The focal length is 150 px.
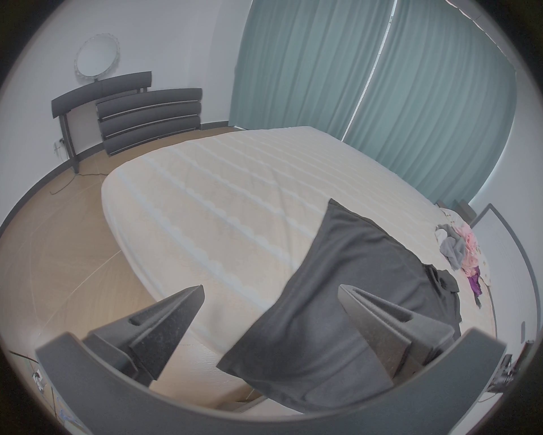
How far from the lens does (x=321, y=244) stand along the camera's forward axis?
247 mm

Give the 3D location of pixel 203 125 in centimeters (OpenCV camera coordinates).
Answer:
(-93.2, -128.3, 172.9)

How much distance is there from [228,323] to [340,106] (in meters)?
1.798

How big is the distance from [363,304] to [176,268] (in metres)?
0.206

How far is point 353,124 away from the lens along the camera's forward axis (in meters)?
1.213

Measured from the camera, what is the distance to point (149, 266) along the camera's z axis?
6.69 inches

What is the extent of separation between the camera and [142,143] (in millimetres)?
1153

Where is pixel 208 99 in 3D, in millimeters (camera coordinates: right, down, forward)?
(-801, -1514, 1480)

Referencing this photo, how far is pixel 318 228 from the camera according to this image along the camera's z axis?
281 mm

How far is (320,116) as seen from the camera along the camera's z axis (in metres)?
1.352

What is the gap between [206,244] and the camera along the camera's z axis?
200 millimetres

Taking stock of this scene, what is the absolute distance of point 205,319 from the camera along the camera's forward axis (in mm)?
145

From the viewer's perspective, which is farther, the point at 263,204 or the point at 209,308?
the point at 263,204

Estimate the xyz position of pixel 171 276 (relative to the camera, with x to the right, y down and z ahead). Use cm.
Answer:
(-13.1, 7.8, 16.4)

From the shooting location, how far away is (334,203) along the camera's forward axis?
0.345 m

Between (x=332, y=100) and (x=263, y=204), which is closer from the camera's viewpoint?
(x=263, y=204)

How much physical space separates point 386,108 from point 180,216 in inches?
69.88

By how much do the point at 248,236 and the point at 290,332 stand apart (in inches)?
5.78

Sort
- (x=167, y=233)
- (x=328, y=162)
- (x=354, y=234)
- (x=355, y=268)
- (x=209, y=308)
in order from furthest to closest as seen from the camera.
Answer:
(x=328, y=162) → (x=354, y=234) → (x=355, y=268) → (x=167, y=233) → (x=209, y=308)

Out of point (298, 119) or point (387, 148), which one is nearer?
point (387, 148)

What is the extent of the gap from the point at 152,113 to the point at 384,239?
6.595 ft

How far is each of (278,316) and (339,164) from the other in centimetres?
64.2

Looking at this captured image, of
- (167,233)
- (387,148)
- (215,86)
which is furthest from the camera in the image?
(215,86)
